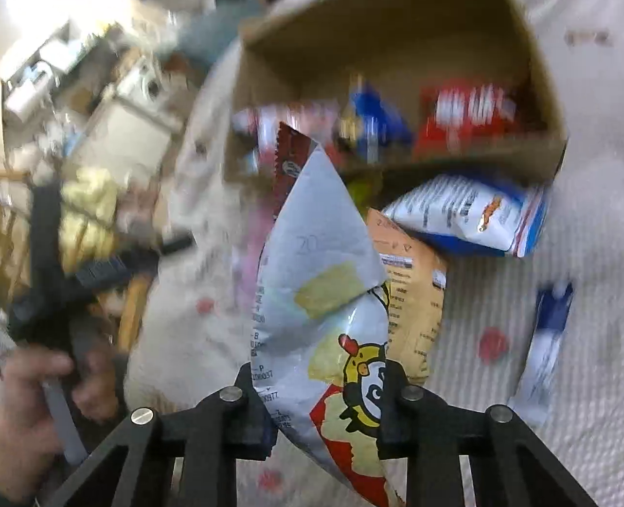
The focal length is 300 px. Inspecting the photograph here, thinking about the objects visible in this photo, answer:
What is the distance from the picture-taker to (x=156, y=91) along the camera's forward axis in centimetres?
223.4

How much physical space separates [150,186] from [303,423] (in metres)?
2.566

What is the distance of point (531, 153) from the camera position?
13.6 centimetres

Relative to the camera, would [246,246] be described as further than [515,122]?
Yes

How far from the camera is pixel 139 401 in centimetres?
27.0

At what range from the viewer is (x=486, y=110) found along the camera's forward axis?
158mm

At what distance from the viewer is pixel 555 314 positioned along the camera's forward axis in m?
0.135

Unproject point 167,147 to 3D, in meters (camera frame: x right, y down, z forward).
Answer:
(-1.354, -0.999, 2.447)

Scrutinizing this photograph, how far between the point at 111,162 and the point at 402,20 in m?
2.515

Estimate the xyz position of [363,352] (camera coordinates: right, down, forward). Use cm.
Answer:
(1.5, 3.0, 8.6)

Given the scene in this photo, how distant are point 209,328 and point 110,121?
2594mm

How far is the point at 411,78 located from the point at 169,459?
0.334 meters

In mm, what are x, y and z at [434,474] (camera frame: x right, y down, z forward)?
(26, 47, 47)

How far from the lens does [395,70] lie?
0.869 ft

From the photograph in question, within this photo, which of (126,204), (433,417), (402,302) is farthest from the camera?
(126,204)

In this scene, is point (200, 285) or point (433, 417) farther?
point (200, 285)

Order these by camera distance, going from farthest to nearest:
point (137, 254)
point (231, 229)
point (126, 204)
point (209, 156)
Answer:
1. point (126, 204)
2. point (209, 156)
3. point (231, 229)
4. point (137, 254)

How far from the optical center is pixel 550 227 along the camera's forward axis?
0.156m

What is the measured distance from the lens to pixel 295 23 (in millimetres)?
246

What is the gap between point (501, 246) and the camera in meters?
0.131

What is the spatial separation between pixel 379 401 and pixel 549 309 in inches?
5.54

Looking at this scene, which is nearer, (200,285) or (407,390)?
(407,390)

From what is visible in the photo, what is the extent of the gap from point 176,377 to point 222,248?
16.4cm
